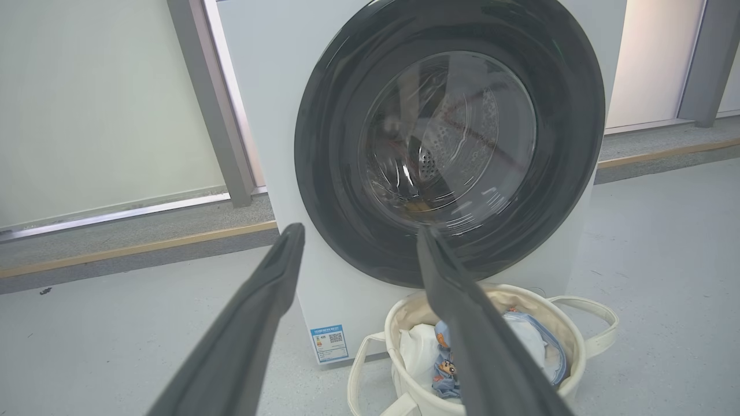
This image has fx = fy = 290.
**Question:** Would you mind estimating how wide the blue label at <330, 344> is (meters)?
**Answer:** Approximately 0.065 meters.

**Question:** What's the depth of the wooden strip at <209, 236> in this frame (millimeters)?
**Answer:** Roughly 1233 millimeters.

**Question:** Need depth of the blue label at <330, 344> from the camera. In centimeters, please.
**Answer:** Estimated at 62.0 centimeters.

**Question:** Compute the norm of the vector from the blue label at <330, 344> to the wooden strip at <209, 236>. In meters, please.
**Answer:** I'd say 0.876 meters.

